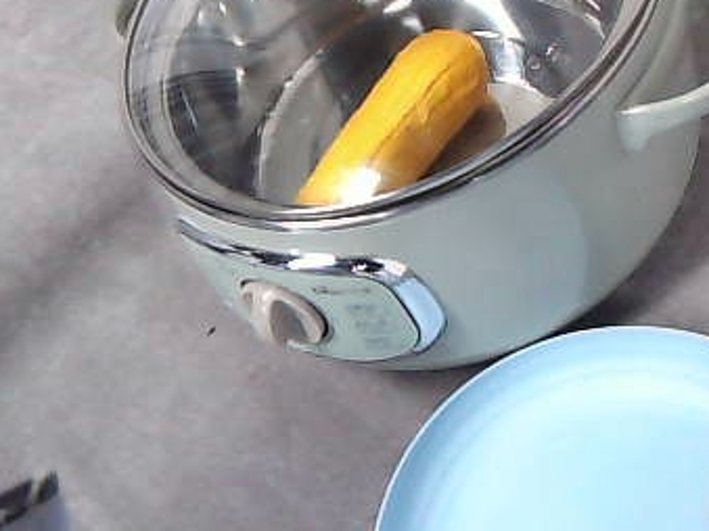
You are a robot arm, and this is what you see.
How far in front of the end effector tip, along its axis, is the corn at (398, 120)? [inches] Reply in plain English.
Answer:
The axial distance from the jaws to the corn at (398, 120) is 12.3 inches.
